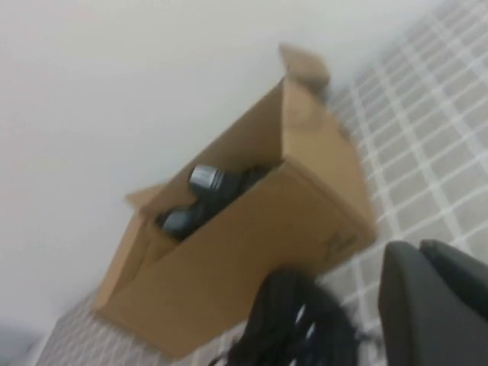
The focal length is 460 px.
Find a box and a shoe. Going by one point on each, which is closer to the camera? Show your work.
Box: pixel (252, 252), depth ~ 45.1 cm
Shoe: pixel (289, 327), depth ~ 37.7 cm
Compare the depths: 37.7 < 45.1
Closer to the camera: shoe
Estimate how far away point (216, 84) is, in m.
0.76
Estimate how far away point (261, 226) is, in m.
0.43
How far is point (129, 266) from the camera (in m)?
0.60
